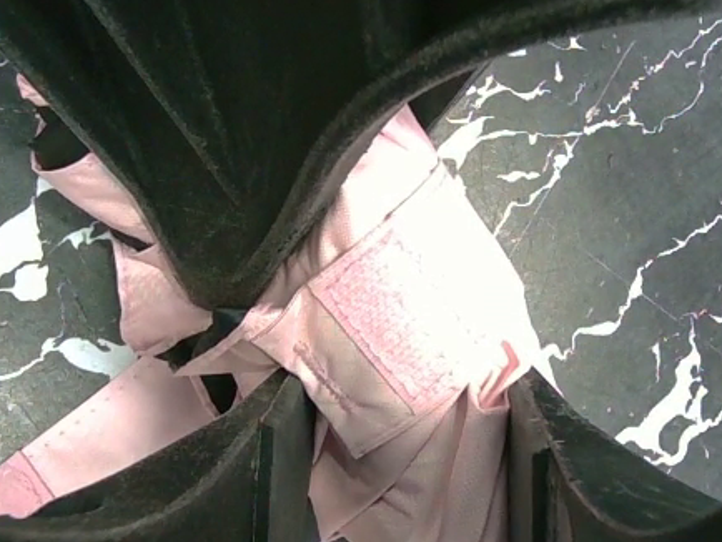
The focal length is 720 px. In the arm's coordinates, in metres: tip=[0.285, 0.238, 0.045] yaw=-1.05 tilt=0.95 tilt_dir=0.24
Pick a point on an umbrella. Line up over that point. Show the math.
Umbrella: pixel (405, 333)
Where the gripper would land: (407, 375)
Error right in the picture ≈ -0.009 m
Error up in the picture ≈ 0.010 m
Picture right, in the arm's axes = (cos(yaw), sin(yaw)) = (cos(-1.05), sin(-1.05)) = (0.498, -0.867)
Picture up, in the arm's axes = (-sin(yaw), cos(yaw)) = (0.867, 0.498)
Move = error right × picture right + error up × picture up = -0.009 × (0.498, -0.867) + 0.010 × (0.867, 0.498) = (0.004, 0.013) m
Target = tip + move = (0.285, 0.238) + (0.004, 0.013) = (0.289, 0.251) m
Length of the move = √(0.004² + 0.013²) = 0.014 m
Lined up already (within 0.02 m)? 0.014 < 0.02, so yes
